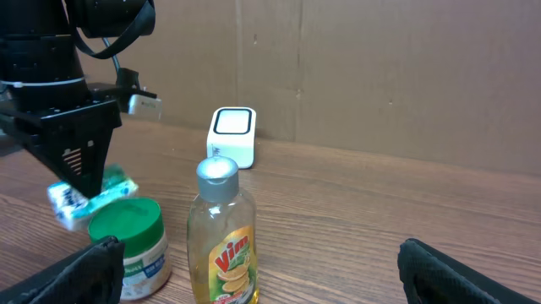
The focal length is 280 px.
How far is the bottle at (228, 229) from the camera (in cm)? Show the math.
Actual span ≈ 5.5 cm
Edge pixels: (187, 231), (254, 229)
Apparent span = √((254 - 187)² + (231 - 229)²) = 67 px
Distance = focal length · actual span / apparent span = 280 · 5.5 / 67 = 23.0 cm
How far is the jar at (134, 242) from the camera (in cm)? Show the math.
Actual span ≈ 9.8 cm
Edge pixels: (115, 202), (157, 288)
Apparent span = √((157 - 115)² + (288 - 202)²) = 96 px
Distance = focal length · actual span / apparent span = 280 · 9.8 / 96 = 28.6 cm
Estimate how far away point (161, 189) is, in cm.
46.7
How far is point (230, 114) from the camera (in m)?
0.570
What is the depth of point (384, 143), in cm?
59.0
